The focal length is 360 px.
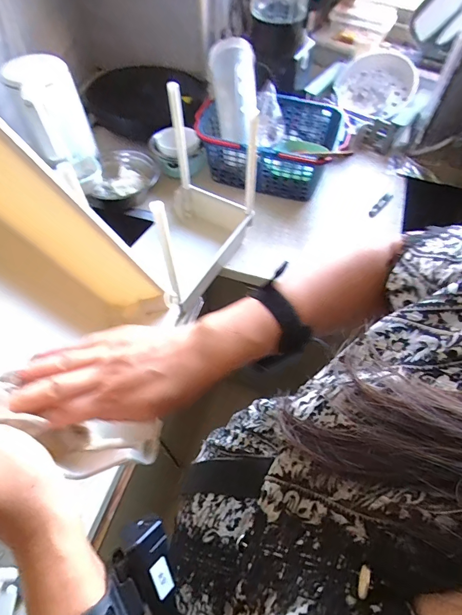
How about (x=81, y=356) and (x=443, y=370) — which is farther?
(x=81, y=356)

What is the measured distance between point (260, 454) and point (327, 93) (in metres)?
1.12

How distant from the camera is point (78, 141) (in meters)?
0.89

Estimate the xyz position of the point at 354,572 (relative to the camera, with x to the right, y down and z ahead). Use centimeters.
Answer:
(6.4, 13.8, 18.8)

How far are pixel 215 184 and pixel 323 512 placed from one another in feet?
2.91

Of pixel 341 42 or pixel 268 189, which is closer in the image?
pixel 268 189

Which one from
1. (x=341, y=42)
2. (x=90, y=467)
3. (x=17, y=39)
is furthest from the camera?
(x=341, y=42)

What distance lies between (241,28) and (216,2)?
5.60 inches

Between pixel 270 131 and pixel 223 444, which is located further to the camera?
pixel 270 131

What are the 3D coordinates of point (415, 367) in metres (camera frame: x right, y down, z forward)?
(0.111, 0.036, 0.217)

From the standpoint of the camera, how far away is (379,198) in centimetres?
93.1

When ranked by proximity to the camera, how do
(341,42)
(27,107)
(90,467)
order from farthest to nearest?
1. (341,42)
2. (27,107)
3. (90,467)

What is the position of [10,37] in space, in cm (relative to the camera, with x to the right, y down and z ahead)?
(-54.4, -66.7, 89.0)

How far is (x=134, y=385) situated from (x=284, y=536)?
15.5 centimetres

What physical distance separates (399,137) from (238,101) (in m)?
0.49

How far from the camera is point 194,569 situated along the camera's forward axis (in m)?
0.31

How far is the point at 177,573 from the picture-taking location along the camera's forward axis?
0.34 meters

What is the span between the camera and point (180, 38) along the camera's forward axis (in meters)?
1.03

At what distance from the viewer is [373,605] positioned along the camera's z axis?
17.6 centimetres

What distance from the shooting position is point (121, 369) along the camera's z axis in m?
0.30

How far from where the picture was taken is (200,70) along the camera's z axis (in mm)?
1101

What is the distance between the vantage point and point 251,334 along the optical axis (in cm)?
31.6

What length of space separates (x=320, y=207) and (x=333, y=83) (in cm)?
46.8
